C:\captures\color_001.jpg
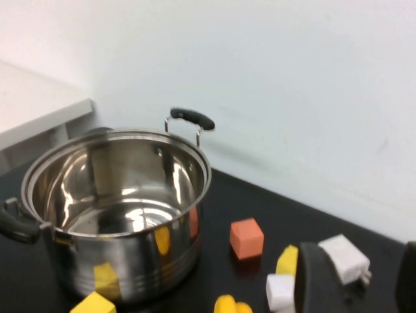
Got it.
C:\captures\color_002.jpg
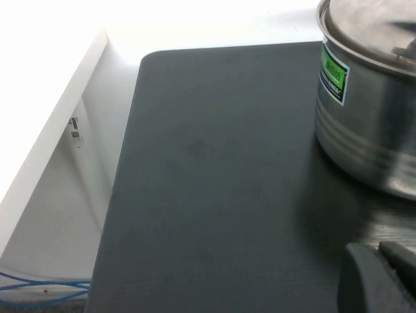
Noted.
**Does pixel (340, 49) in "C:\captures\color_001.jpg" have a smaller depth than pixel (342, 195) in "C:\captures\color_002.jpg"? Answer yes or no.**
No

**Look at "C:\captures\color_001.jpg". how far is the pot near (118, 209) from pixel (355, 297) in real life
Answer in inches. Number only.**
13.9

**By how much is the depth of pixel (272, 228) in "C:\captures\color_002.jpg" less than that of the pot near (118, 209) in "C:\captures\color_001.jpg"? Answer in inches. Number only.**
9.2

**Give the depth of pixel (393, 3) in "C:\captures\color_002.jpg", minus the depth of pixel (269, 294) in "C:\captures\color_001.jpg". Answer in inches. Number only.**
-4.7

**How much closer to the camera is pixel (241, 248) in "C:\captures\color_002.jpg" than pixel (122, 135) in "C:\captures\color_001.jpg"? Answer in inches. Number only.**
8.7

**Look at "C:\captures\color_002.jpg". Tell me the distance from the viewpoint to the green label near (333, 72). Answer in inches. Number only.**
14.8

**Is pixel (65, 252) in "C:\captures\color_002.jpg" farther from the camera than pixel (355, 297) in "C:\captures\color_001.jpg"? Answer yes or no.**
Yes

